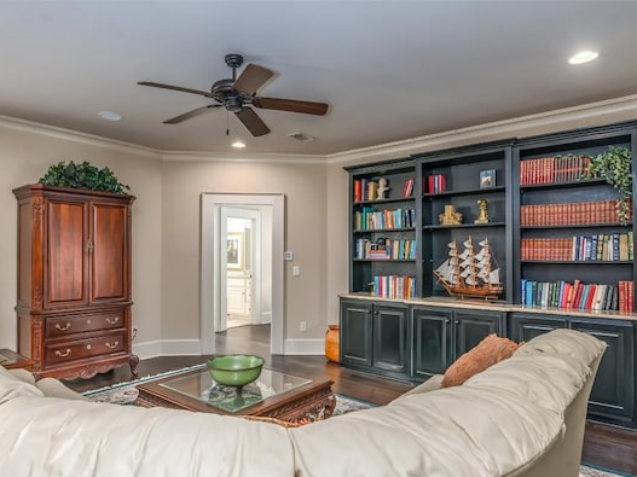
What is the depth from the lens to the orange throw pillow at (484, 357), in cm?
192.6
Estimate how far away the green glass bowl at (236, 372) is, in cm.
247.1
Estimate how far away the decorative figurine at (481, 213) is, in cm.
424.2
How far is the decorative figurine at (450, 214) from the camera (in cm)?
441.8
